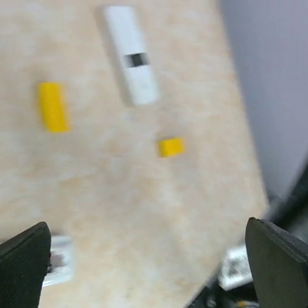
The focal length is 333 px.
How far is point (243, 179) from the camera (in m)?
0.713
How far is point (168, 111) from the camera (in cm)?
53.2
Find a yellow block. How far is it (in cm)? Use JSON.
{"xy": [53, 106], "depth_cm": 35.3}
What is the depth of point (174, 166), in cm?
52.9
